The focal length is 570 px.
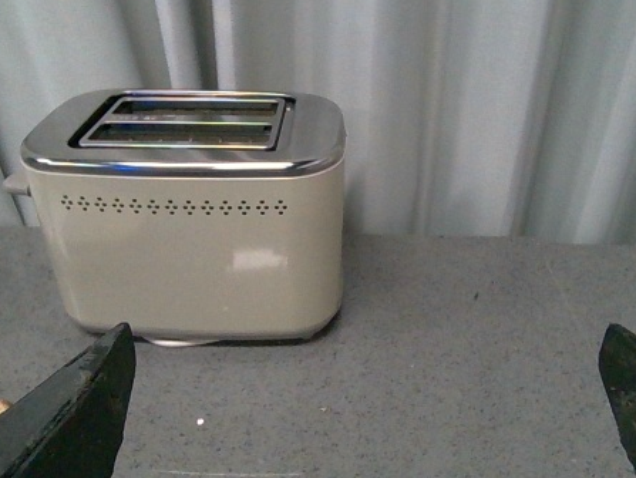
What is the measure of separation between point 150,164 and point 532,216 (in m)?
0.476

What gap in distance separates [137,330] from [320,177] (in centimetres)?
21.5

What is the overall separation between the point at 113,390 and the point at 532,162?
2.037ft

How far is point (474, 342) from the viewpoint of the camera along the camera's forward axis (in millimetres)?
509

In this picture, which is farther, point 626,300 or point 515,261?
point 515,261

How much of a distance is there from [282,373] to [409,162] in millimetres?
295

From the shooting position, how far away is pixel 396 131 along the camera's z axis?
613mm

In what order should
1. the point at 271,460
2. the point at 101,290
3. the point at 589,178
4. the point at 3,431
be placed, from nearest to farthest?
the point at 3,431, the point at 271,460, the point at 101,290, the point at 589,178

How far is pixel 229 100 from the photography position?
1.645ft

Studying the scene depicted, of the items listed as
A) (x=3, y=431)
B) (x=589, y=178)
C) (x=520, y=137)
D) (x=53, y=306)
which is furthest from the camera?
(x=589, y=178)

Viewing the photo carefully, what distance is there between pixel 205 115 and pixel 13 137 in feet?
0.968

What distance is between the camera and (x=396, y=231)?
68.6cm

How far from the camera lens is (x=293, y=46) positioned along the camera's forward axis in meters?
0.608

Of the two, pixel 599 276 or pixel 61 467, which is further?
pixel 599 276

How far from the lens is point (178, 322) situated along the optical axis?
1.573 feet

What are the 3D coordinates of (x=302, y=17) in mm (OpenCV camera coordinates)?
(-16, -235, 590)

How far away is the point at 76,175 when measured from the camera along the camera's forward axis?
404mm

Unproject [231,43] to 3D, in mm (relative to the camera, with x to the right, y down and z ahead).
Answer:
(-87, -198, 561)

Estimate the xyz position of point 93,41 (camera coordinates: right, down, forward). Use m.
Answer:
(-0.221, -0.194, 0.544)

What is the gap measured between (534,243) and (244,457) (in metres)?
0.409

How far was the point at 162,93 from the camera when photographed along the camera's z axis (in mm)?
513

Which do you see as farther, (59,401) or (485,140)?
(485,140)

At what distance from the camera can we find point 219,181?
404 mm
